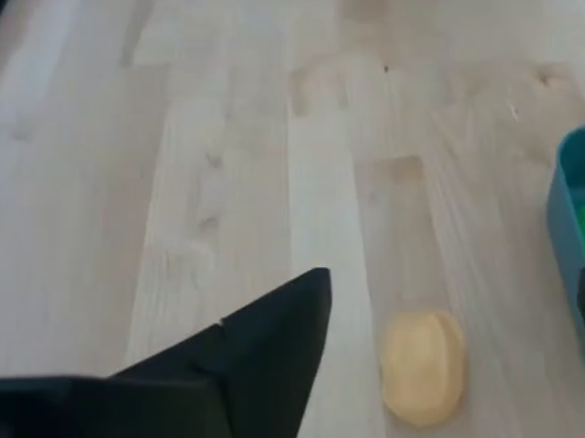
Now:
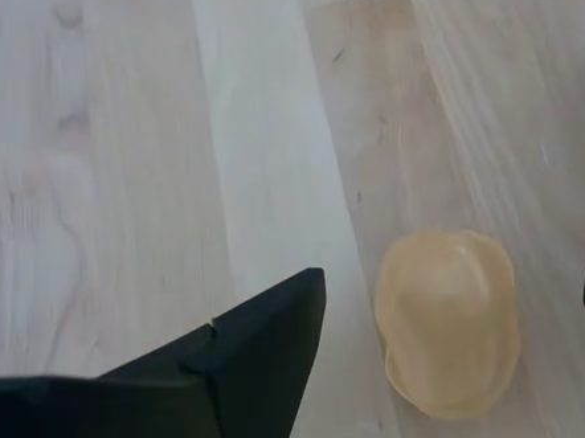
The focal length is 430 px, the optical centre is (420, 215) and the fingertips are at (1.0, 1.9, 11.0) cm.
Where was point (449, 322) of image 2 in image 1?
[421, 361]
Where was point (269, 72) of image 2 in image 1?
[329, 201]
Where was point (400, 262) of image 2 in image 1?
[396, 326]
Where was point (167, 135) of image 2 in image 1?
[263, 235]
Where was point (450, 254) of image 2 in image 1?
[426, 321]
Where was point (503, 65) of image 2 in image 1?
[476, 207]
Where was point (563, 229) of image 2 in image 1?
[504, 314]
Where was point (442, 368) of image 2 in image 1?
[414, 388]
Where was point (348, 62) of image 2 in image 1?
[378, 199]
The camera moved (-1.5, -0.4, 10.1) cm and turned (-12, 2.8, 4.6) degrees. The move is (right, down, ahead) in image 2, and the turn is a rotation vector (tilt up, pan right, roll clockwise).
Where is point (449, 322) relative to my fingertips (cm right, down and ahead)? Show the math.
Match in image 1: (421, 361)
Lens distortion: small
With the camera's turn undone = (421, 361) rotated by (12, -2.8, -4.6) degrees = (408, 266)
Disparity in y = 266 - 322 = -56 px
Pixels from centre = 266 - 215 = 51 px
Depth = (focal length * move down - pixels from centre * move ahead) / disparity = (430 * (-0.4) - 51 * 10.1) / (-56) = (-172 - 515.1) / (-56) = -687.1 / (-56) = 12.3 cm
Right of the camera = (x - centre x) * depth / focal length = (449 - 420) * 12.3 / 430 = 0.8 cm
Down from the camera = (y - centre y) * depth / focal length = (322 - 215) * 12.3 / 430 = 3.1 cm
From the fingertips = (right, down, depth) - fingertips = (0.8, 3.1, 12.3) - (1.0, 1.9, 11.0) = (-0.2, 1.2, 1.3) cm
Between the fingers? maybe
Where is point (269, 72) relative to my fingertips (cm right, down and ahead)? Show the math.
Match in image 1: (329, 201)
Lens distortion: small
With the camera's turn undone = (329, 201) rotated by (12, -2.8, -4.6) degrees = (299, 117)
Disparity in y = 117 - 72 = 45 px
Pixels from centre = 117 - 215 = -98 px
Depth = (focal length * move down - pixels from centre * move ahead) / disparity = (430 * (-0.4) - (-98) * 10.1) / 45 = (-172 - (-989.8)) / 45 = 817.8 / 45 = 18.2 cm
Right of the camera = (x - centre x) * depth / focal length = (269 - 420) * 18.2 / 430 = -6.4 cm
Down from the camera = (y - centre y) * depth / focal length = (72 - 215) * 18.2 / 430 = -6.1 cm
From the fingertips = (right, down, depth) - fingertips = (-6.4, -6.1, 18.2) - (1.0, 1.9, 11.0) = (-7.4, -8.0, 7.2) cm
Between the fingers? no
